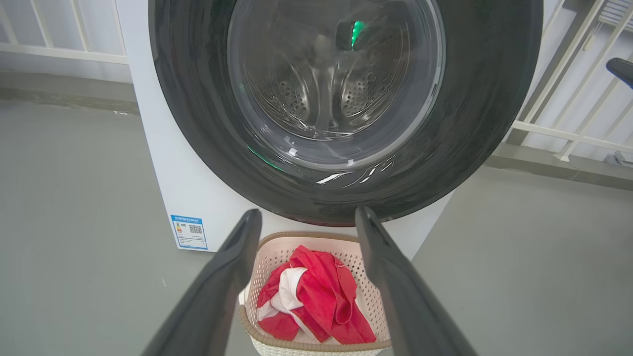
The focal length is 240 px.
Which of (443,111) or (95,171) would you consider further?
(95,171)

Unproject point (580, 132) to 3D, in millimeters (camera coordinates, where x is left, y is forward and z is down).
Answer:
(-1486, 1264, -323)

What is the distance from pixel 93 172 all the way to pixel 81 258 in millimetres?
325

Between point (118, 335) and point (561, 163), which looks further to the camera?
point (561, 163)

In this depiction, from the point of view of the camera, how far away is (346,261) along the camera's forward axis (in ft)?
1.92

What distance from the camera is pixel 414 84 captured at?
394mm

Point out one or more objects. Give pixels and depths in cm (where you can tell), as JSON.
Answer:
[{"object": "door", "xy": [321, 99]}, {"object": "clothes", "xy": [326, 297], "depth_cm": 47.4}, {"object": "white railing", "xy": [568, 134], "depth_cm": 127.5}]

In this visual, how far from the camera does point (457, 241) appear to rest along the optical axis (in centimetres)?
85.3

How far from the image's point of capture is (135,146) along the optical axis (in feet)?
2.79

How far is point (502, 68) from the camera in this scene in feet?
1.07

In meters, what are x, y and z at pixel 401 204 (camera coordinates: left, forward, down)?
(-0.163, 0.462, 0.030)

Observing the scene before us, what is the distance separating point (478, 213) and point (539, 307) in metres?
0.42

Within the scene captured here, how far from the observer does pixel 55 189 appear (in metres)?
0.63

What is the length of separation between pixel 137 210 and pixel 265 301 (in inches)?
17.67

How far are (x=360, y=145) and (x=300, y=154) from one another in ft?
0.38

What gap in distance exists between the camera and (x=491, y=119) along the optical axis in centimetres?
36.8

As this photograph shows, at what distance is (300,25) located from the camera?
353mm

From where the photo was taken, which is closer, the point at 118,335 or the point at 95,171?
the point at 118,335
